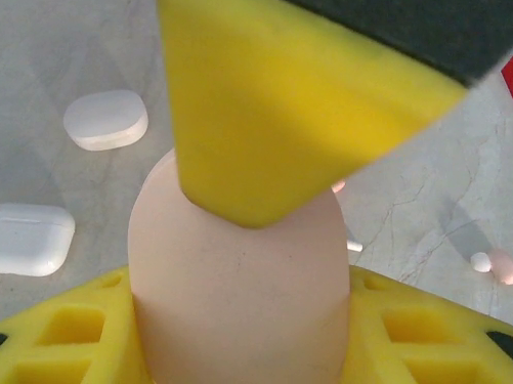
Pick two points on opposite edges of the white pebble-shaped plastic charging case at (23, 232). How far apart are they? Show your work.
Physical size ~ 4.2 cm
Edge pixels: (20, 274), (26, 205)
Size in the image = sqrt((26 - 20)**2 + (274 - 205)**2) = 69 px
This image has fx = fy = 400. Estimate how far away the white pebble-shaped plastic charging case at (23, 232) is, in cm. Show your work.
Depth = focal length * physical size / size in the image = 400 * 4.2 / 69 = 24.3 cm
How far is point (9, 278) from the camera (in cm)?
25.6
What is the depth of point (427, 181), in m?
0.286
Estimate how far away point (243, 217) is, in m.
0.065
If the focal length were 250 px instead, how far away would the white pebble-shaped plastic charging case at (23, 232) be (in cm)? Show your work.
Depth = focal length * physical size / size in the image = 250 * 4.2 / 69 = 15.2 cm
